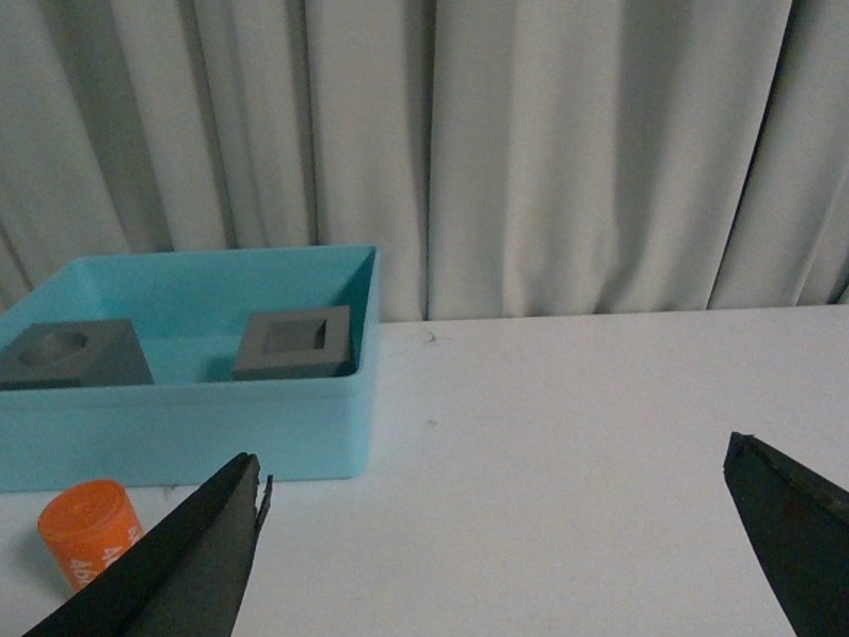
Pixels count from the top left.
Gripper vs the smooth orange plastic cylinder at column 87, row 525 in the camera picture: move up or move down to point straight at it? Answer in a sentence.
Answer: To face the smooth orange plastic cylinder at column 87, row 525 head-on, the arm should shift in its camera frame down.
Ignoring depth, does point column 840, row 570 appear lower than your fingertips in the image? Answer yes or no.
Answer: Yes.
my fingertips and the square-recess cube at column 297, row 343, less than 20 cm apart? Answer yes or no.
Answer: no
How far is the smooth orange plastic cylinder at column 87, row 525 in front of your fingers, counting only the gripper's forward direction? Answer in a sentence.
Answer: Projected onto the approach axis, the distance from the fingertips to the smooth orange plastic cylinder at column 87, row 525 comes to 14.3 cm.
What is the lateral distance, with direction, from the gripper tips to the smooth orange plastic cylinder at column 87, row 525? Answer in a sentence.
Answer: The side offset from the fingertips to the smooth orange plastic cylinder at column 87, row 525 works out to 19.3 cm to the left.
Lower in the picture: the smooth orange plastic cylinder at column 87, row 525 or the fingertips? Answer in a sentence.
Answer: In the picture, the smooth orange plastic cylinder at column 87, row 525 appears lower than the fingertips.
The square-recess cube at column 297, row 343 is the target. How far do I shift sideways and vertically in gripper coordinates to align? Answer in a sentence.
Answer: The in-plane displacement from the gripper axis to the square-recess cube at column 297, row 343 amounts to 11.3 cm to the left and 18.2 cm down.
